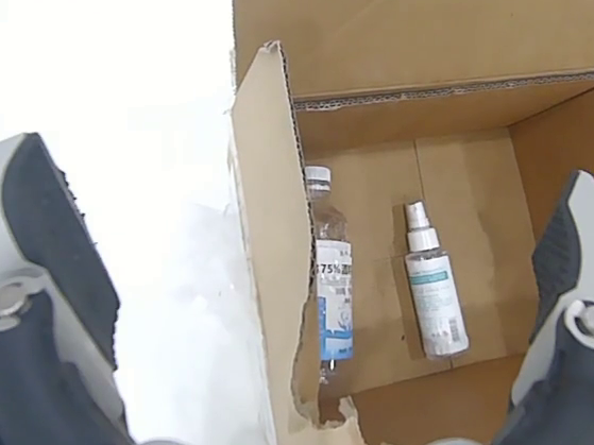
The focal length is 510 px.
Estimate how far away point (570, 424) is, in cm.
6.9
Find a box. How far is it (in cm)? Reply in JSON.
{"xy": [452, 55], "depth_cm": 33.1}
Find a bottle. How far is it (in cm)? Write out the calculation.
Pixel: (433, 286)
Opposite edges: (414, 203), (449, 356)
Apparent size = √((449 − 414)² + (356 − 203)²) = 157 px
Real size ≈ 13.7 cm
Depth = focal length × real size ÷ apparent size = 510 × 13.7 ÷ 157 = 44.5 cm
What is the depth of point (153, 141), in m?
0.46
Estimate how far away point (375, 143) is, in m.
0.48
